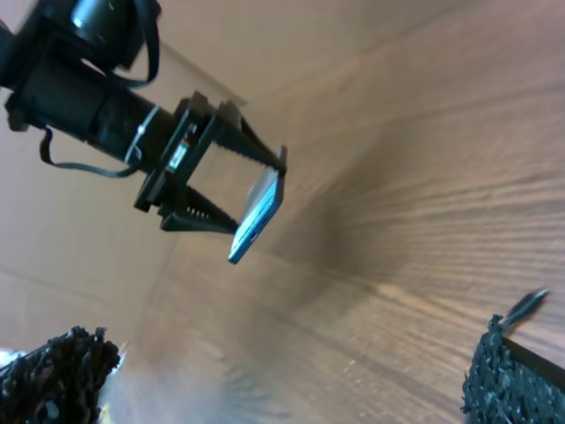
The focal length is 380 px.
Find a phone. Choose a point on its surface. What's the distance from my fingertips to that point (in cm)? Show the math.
Where the fingertips would meet: pixel (290, 350), depth: about 9.5 cm
Phone: pixel (266, 192), depth: about 33.6 cm
Forward = object depth - fingertip depth = 33.6 - 9.5 = 24.1 cm
Right of the fingertips: about -2.1 cm
Down from the fingertips: about -5.0 cm
Straight-line distance = sqrt(forward^2 + right^2 + down^2) = sqrt(24.1^2 + (-2.1)^2 + (-5.0)^2) = 24.7 cm
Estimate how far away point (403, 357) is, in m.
0.34
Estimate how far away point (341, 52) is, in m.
0.67
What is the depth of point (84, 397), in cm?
8.5
